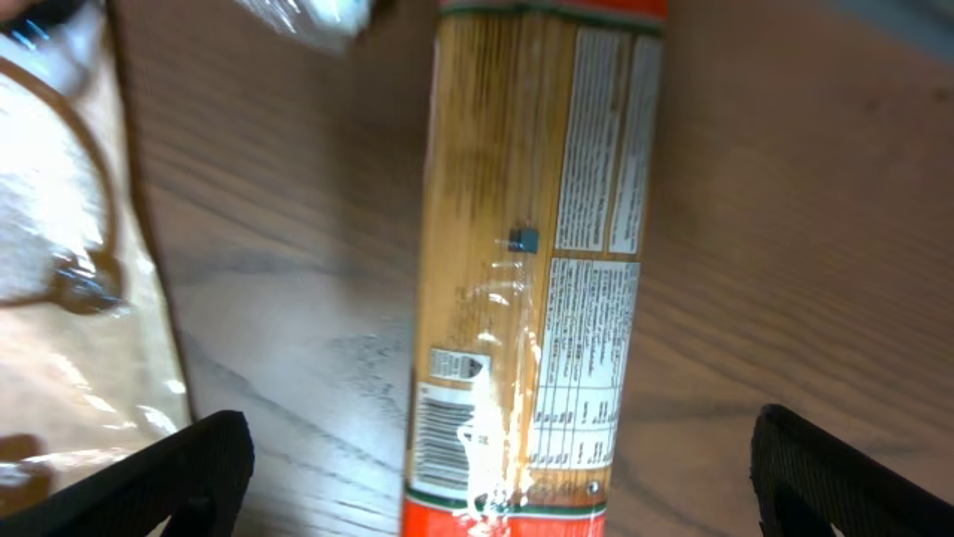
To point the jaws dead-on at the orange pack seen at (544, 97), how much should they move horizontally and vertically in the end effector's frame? Right: 0.9 inches; up: 2.1 inches
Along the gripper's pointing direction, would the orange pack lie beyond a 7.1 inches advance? No
